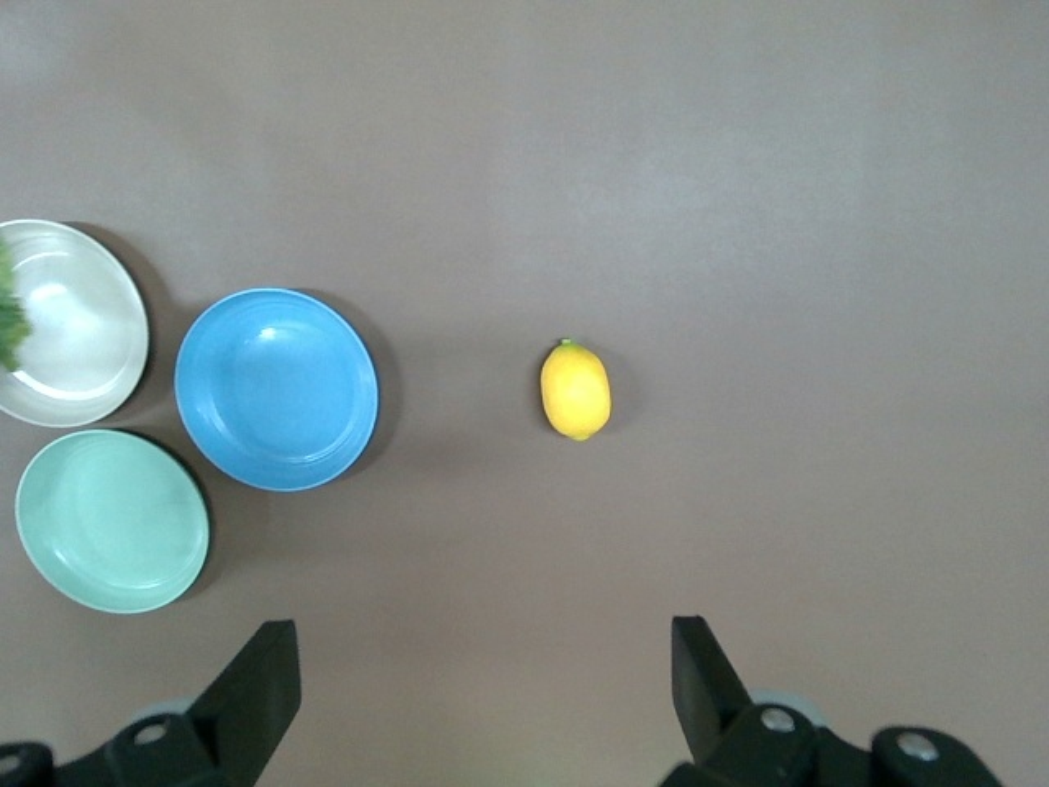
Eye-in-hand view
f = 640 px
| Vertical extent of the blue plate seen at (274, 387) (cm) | 2.6 |
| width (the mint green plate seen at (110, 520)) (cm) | 19.7 |
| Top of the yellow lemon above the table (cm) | 6.7 |
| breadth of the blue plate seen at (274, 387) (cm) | 19.4 |
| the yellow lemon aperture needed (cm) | 5.7 |
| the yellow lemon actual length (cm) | 8.9 |
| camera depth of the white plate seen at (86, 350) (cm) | 61.7 |
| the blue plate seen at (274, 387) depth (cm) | 61.9 |
